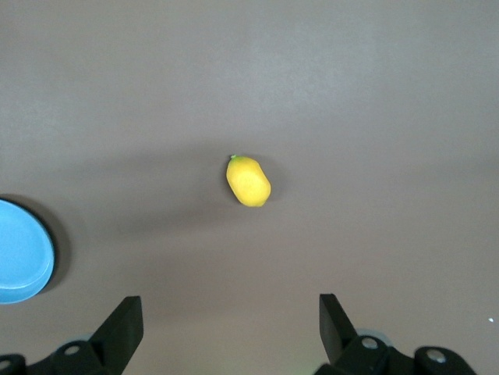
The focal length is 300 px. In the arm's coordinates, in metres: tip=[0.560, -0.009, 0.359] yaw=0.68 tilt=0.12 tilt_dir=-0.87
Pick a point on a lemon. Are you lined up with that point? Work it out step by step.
Lemon: pixel (248, 183)
Where the gripper would land: (241, 180)
Gap right in the picture ≈ 0.010 m
Gap up in the picture ≈ -0.004 m
Picture right, in the arm's axes = (cos(yaw), sin(yaw)) = (cos(0.68), sin(0.68)) = (0.778, 0.629)
Picture up, in the arm's axes = (-sin(yaw), cos(yaw)) = (-0.629, 0.778)
Move = gap right · picture right + gap up · picture up = 0.010 · (0.778, 0.629) + (-0.004) · (-0.629, 0.778) = (0.010, 0.003) m
Goal = tip + move = (0.560, -0.009) + (0.010, 0.003) = (0.570, -0.006) m
Length of the move = √(0.010² + 0.003²) = 0.010 m
Lined up (within 0.02 m)? 0.010 < 0.02, so yes
